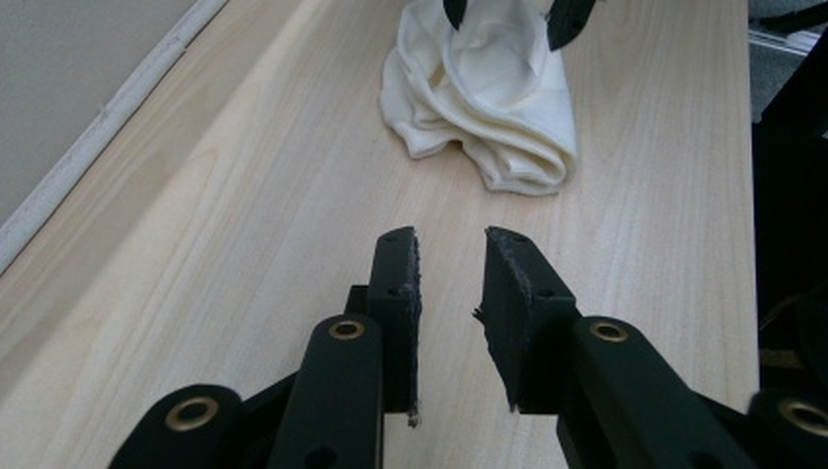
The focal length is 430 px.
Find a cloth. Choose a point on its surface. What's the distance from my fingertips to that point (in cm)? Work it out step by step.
Where the fingertips would meet: pixel (450, 262), depth ≈ 11.4 cm
Cloth: pixel (483, 108), depth ≈ 16.8 cm
Forward = object depth - fingertip depth = 16.8 - 11.4 = 5.4 cm
Right of the fingertips ≈ 1.8 cm
Down from the fingertips ≈ -5.8 cm
Straight-line distance = √(forward² + right² + down²) = √(5.4² + 1.8² + (-5.8)²) = 8.1 cm
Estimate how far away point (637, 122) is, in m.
0.206
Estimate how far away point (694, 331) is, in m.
0.164
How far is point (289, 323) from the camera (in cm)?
16.0
